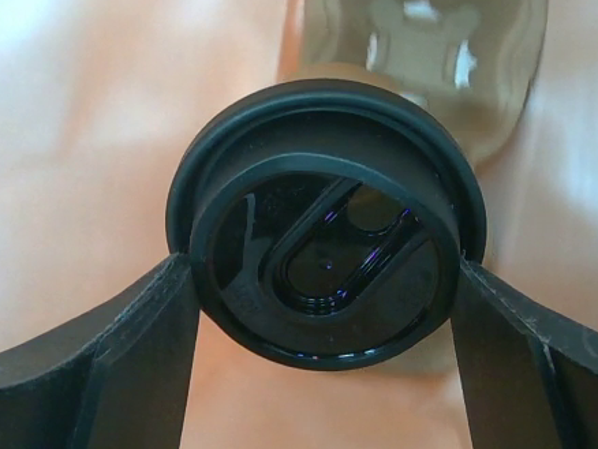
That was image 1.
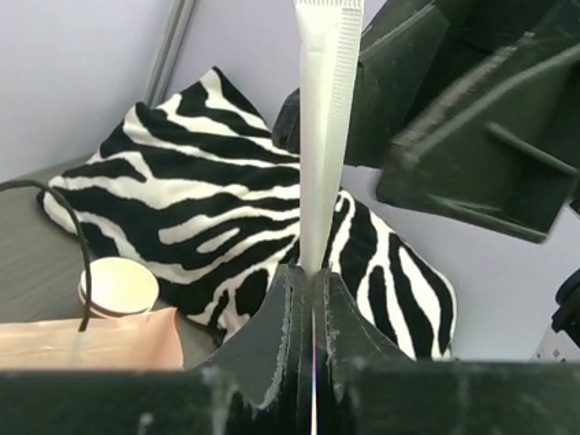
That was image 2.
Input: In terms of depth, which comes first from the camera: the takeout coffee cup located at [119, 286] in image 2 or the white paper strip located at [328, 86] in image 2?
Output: the white paper strip
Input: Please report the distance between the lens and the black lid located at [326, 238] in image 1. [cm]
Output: 14 centimeters
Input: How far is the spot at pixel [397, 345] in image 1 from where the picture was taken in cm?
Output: 15 centimeters
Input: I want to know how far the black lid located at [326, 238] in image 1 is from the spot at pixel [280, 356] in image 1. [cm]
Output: 4 centimeters
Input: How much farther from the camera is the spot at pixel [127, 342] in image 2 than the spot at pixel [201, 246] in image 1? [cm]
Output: 28 centimeters
